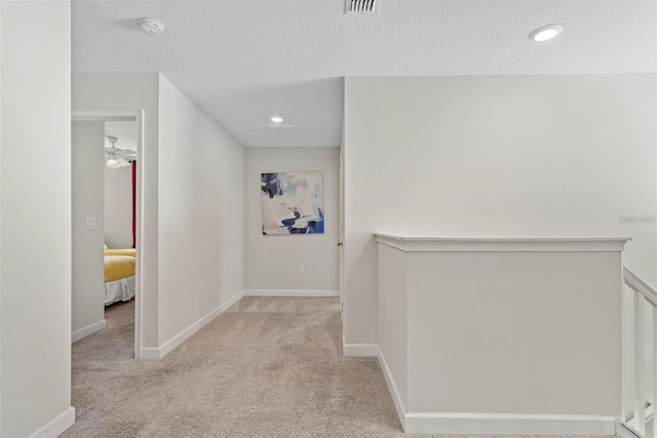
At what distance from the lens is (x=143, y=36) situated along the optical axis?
8.04 feet

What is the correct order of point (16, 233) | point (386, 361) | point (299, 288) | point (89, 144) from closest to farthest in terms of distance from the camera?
point (16, 233), point (386, 361), point (89, 144), point (299, 288)

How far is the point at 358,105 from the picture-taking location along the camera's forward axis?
122 inches

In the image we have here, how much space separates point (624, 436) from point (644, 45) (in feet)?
8.04

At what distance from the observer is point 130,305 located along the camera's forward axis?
501cm

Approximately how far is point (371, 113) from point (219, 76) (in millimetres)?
1267

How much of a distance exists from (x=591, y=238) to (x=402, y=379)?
1152mm

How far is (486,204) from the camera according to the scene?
307 centimetres

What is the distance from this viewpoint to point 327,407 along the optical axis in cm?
214

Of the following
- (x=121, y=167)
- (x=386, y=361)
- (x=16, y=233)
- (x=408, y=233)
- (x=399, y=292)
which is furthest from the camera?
(x=121, y=167)

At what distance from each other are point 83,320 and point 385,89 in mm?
3435

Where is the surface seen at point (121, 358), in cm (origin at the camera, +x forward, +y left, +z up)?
(296, 161, -108)

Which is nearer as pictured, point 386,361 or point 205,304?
point 386,361

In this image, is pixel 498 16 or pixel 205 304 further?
pixel 205 304

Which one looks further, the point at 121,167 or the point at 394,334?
the point at 121,167

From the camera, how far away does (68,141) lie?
195 centimetres

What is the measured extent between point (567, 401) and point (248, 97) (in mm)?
3277

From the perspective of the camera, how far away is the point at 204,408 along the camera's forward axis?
7.00 feet

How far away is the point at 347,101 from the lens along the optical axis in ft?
10.2

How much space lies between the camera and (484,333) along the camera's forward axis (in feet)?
6.17

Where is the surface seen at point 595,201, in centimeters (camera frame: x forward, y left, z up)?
(305, -214, 14)

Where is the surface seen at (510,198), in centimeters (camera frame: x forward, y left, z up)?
(307, -147, 16)

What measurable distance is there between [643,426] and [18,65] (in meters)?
3.20
